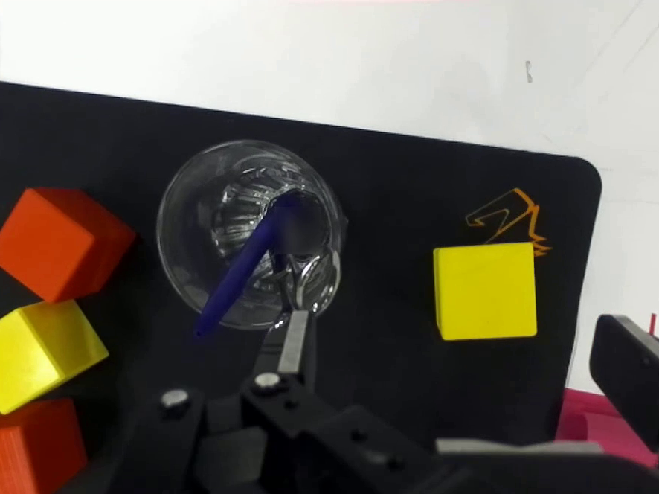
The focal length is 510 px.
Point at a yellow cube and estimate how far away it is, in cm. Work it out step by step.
Location: (30, 352)
Opposite edges: (10, 313), (55, 387)
Apparent size = √((55 − 10)² + (387 − 313)²) = 87 px
Physical size ≈ 5.1 cm
Depth = focal length × physical size / apparent size = 510 × 5.1 / 87 = 29.9 cm
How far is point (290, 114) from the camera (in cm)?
32.1
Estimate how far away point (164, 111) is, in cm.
32.8
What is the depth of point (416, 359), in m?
0.332
